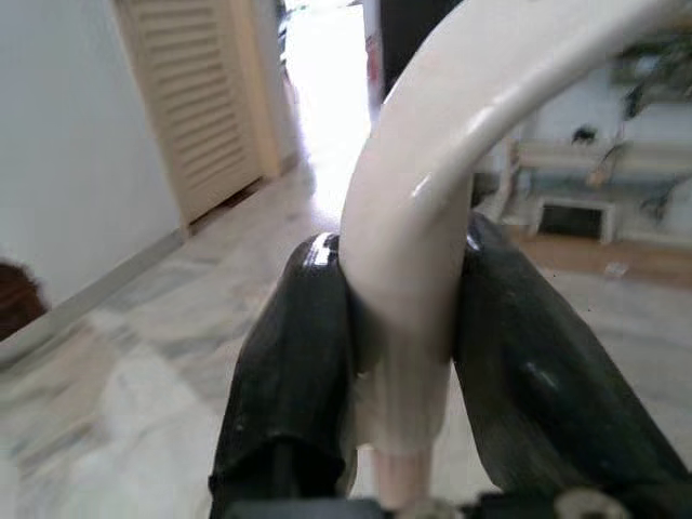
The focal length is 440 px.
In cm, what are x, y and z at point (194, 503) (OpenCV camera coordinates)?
(-30.0, 49.0, 85.6)

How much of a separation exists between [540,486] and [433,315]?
53 mm

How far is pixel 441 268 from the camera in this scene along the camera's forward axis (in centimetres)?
6.7

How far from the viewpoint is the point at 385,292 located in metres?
0.069

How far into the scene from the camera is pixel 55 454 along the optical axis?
970mm

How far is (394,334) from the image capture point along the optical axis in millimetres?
74

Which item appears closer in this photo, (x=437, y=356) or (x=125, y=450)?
(x=437, y=356)

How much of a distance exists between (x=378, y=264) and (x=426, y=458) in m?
0.069

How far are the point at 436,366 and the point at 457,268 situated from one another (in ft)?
0.073

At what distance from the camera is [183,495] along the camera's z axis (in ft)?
2.849

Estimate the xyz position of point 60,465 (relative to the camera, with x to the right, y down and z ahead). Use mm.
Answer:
(-620, 458, 946)

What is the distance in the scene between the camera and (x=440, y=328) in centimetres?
7.5

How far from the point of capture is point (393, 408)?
0.293 feet

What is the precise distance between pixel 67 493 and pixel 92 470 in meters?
0.053

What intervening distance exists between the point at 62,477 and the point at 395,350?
1138 mm

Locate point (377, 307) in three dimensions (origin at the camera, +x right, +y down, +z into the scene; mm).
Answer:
(5, 9, 71)

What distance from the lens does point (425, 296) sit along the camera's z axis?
69mm

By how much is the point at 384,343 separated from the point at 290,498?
43 mm

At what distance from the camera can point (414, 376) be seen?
0.083m
